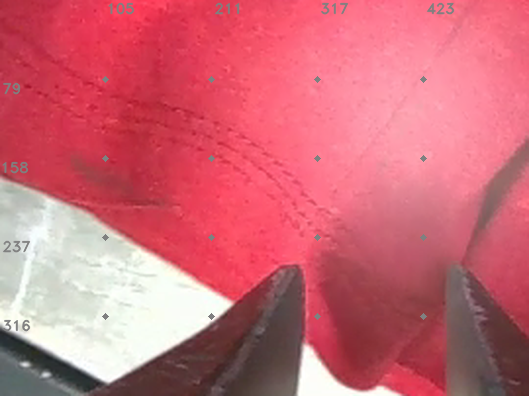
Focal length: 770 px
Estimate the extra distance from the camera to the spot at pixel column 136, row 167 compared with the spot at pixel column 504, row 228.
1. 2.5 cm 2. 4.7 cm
1.
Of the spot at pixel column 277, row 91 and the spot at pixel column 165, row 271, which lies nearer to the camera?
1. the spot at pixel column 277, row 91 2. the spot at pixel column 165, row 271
1.
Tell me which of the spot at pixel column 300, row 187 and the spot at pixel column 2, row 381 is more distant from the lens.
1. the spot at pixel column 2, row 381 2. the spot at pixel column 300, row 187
1.
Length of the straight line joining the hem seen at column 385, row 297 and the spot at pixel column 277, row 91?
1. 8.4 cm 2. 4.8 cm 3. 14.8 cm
2.
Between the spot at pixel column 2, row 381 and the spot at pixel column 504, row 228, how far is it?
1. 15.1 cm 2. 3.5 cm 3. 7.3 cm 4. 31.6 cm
1.
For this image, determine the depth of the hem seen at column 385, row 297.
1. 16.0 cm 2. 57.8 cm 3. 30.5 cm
1.
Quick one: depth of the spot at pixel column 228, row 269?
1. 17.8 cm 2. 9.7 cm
1.
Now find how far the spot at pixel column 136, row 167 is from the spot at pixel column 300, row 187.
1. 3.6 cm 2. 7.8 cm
1.
